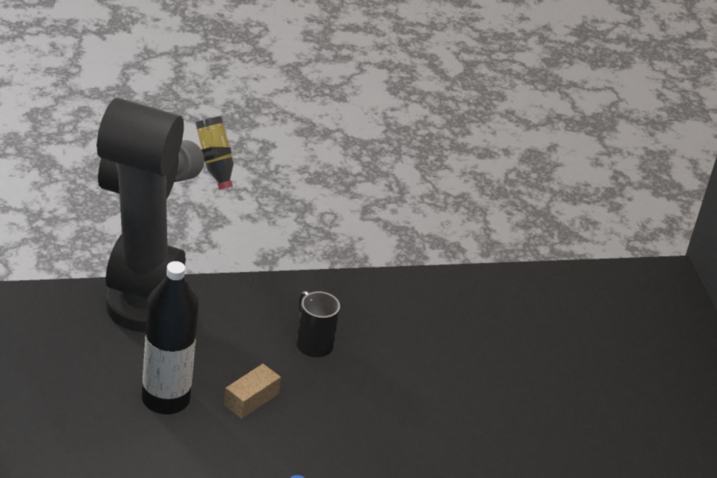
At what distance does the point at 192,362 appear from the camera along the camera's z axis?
3.157 metres

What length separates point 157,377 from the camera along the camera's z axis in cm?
314.2

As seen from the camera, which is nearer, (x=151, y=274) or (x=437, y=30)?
(x=151, y=274)

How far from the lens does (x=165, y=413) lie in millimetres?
3194

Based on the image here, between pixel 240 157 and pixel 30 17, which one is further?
pixel 30 17

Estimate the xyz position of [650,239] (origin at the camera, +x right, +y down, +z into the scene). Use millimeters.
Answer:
(845, 1, 5155)

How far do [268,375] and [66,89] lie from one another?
234.7 centimetres

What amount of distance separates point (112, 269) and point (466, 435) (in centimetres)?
72.0

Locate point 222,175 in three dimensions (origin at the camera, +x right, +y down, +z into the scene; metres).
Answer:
(-0.275, -0.127, 3.599)

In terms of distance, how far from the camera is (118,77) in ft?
17.866

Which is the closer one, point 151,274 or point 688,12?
point 151,274

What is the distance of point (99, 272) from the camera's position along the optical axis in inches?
186.95

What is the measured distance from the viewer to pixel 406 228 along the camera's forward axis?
5055 millimetres

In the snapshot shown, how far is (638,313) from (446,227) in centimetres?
154.8

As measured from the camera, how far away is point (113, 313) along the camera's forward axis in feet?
10.983

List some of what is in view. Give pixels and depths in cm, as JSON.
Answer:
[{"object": "box", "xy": [252, 390], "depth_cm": 320.5}]

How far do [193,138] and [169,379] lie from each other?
218.8 centimetres

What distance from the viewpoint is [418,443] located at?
3.219m
